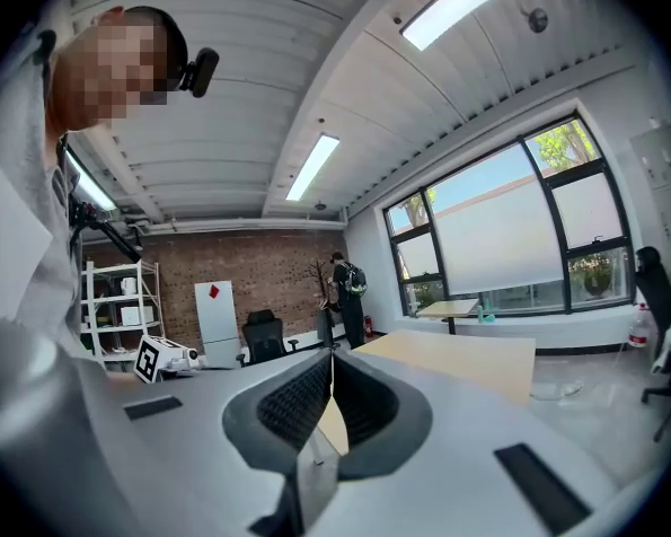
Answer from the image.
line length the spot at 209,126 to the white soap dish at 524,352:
not in view
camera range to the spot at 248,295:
280 cm
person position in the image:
347,289
